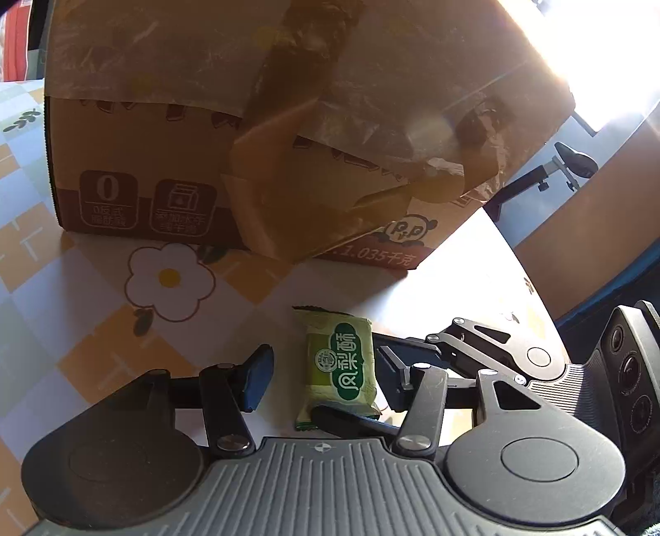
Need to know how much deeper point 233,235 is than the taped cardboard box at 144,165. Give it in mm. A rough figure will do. Approximately 60 mm.
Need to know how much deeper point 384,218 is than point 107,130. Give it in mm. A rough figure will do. Approximately 59 mm.
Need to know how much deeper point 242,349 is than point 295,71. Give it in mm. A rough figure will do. Approximately 59 mm.
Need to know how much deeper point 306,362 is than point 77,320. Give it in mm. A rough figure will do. Approximately 56 mm.
